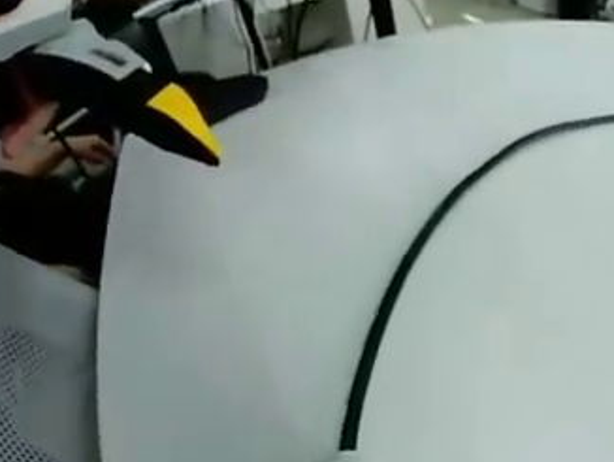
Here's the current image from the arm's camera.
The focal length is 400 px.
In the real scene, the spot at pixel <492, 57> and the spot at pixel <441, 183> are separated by 26 centimeters, point to point.
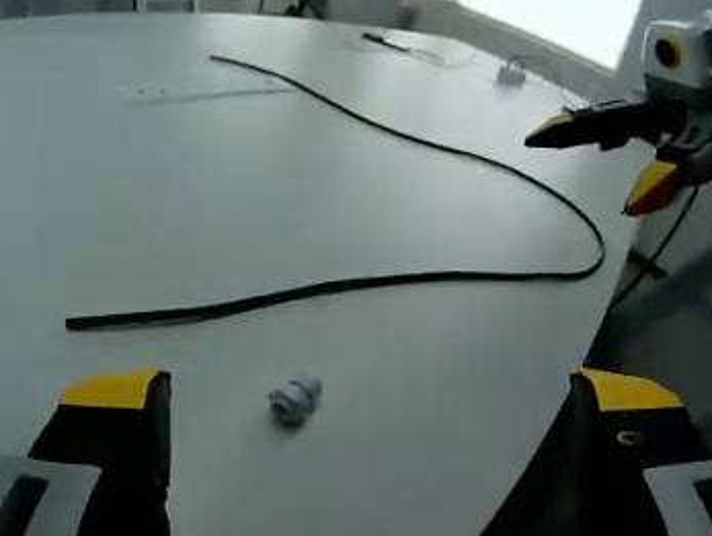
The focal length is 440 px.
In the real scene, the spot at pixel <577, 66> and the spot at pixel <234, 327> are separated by 250 centimeters, point to point.
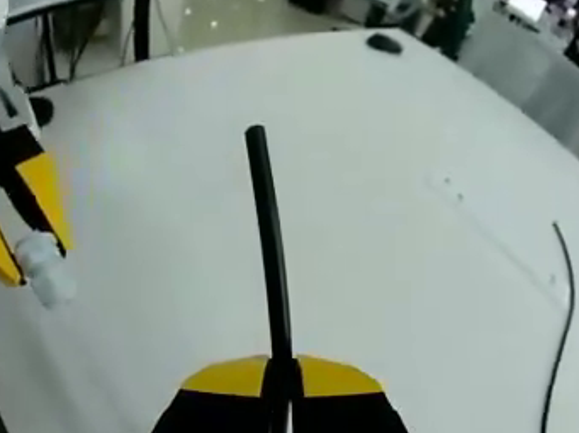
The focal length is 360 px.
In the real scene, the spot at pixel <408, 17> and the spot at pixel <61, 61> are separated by 257 centimeters, point to point.
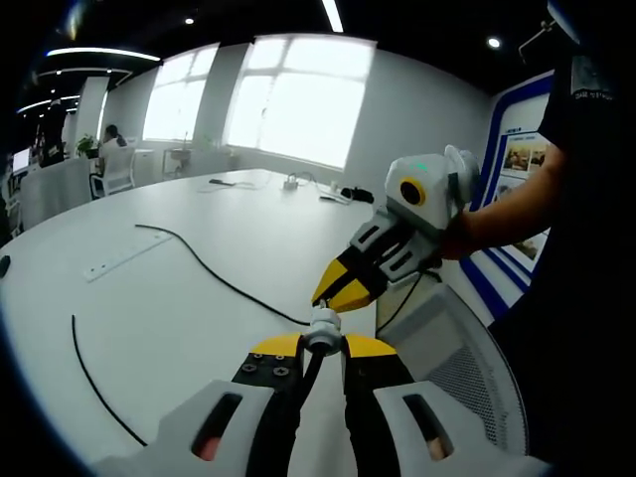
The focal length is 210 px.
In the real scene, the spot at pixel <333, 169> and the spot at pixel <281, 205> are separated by 149 centimeters, point to point.
